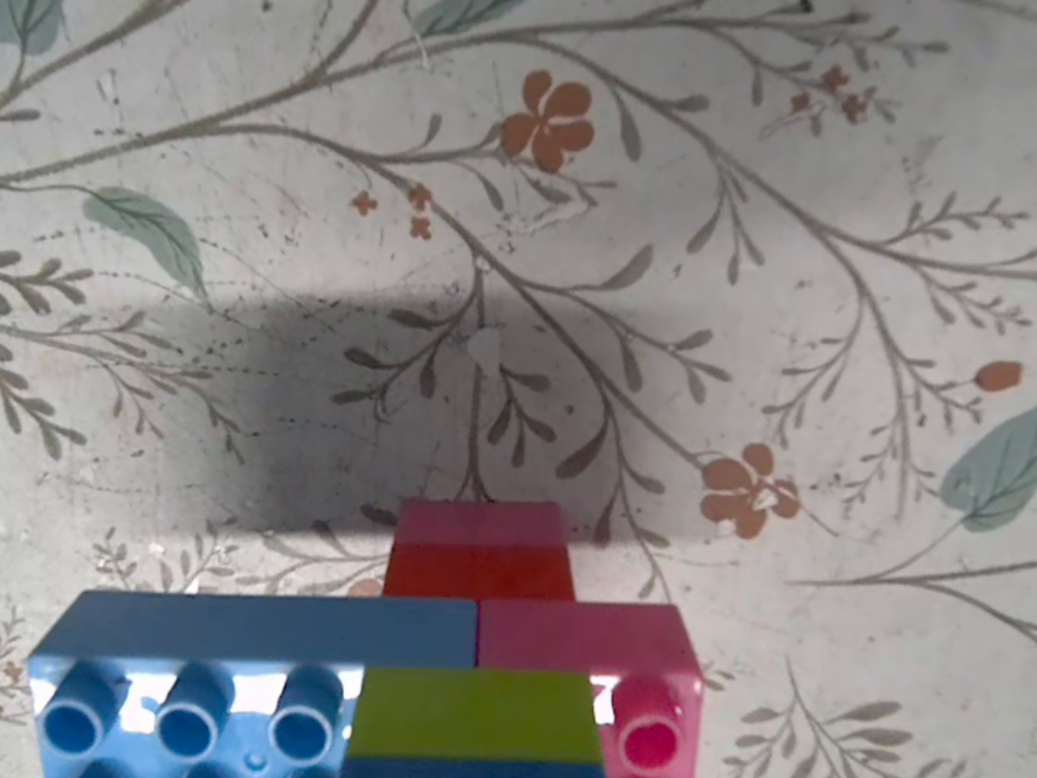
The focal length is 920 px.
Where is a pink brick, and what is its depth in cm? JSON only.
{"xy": [437, 521], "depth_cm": 17.4}
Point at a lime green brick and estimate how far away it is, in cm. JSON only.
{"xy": [428, 715], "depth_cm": 11.6}
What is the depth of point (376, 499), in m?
0.183
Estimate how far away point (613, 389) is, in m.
0.175
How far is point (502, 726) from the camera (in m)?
0.115
